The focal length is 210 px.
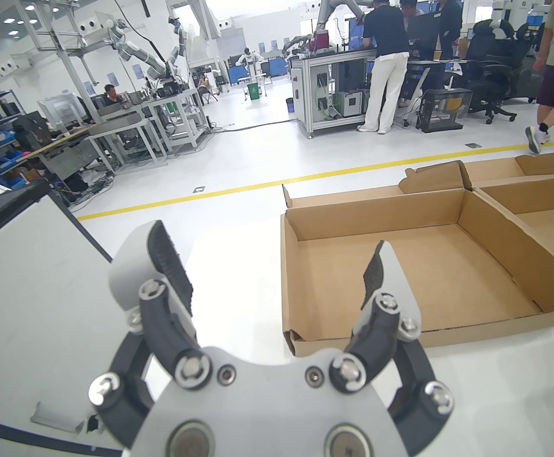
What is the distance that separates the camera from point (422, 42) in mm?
2183

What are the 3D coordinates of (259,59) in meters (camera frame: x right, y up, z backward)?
(-0.276, 4.558, -5.283)

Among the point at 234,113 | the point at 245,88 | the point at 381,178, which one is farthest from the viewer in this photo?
the point at 245,88

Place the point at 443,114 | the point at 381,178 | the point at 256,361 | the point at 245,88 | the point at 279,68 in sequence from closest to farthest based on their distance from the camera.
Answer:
the point at 256,361 → the point at 381,178 → the point at 443,114 → the point at 279,68 → the point at 245,88

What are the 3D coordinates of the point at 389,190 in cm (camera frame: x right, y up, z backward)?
(33.9, 11.7, -57.8)

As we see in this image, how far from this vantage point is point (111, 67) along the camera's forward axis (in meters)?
3.58

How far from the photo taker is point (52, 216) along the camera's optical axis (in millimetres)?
392

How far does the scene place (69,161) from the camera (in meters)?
2.83

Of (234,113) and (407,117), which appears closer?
(407,117)

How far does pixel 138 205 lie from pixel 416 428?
2785 millimetres

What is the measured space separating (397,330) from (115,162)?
4.68m

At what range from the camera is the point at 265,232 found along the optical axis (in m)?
0.45

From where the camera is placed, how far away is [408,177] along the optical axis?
0.52 metres

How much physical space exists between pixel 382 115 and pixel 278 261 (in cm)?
302.7

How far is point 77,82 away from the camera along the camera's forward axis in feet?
9.49

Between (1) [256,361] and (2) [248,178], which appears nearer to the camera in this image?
(1) [256,361]

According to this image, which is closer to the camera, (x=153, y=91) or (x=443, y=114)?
(x=443, y=114)

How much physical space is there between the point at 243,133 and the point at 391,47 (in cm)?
237.5

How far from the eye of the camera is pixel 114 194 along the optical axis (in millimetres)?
2683

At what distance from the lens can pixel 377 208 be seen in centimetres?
36.2

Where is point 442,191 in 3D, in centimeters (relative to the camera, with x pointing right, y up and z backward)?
(29.2, 6.7, -33.8)

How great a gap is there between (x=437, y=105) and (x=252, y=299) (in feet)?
10.67

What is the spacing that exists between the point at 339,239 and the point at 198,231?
1539mm
